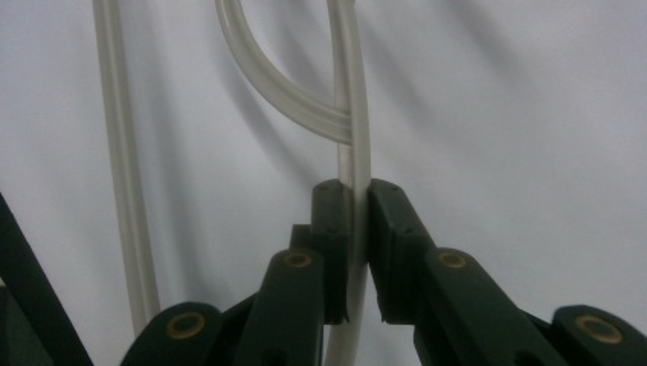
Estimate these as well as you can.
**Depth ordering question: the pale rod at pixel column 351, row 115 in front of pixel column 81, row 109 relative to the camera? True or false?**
True.

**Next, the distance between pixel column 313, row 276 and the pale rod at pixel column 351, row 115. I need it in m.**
0.050m.

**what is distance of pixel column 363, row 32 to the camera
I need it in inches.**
5.8in.

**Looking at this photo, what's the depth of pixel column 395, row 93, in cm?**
14.6cm.

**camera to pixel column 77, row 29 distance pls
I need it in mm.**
148mm.

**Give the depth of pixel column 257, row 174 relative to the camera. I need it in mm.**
144mm.

